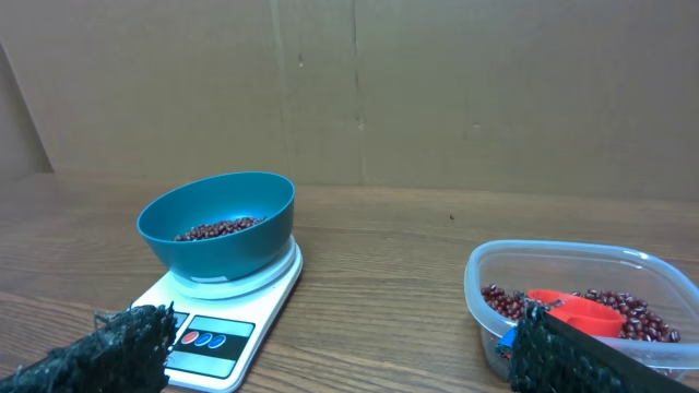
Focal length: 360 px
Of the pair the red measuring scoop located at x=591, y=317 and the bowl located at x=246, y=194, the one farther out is the bowl.
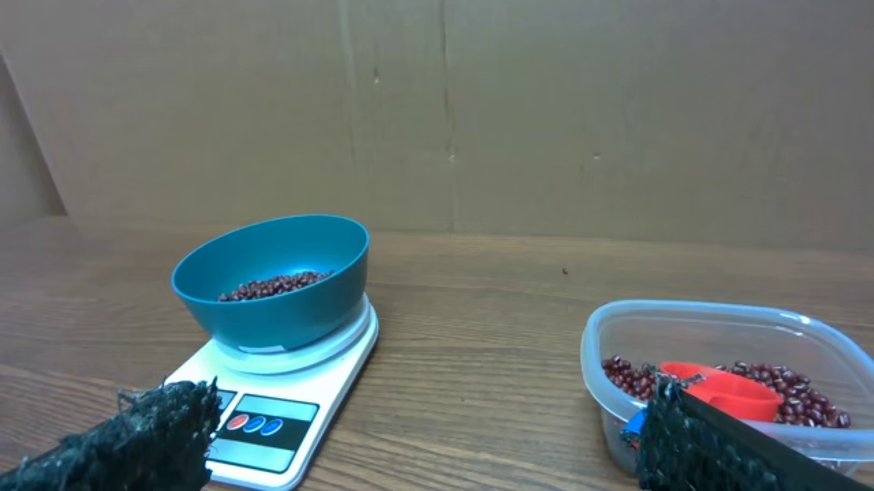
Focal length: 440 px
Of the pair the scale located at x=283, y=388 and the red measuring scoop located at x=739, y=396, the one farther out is the scale.
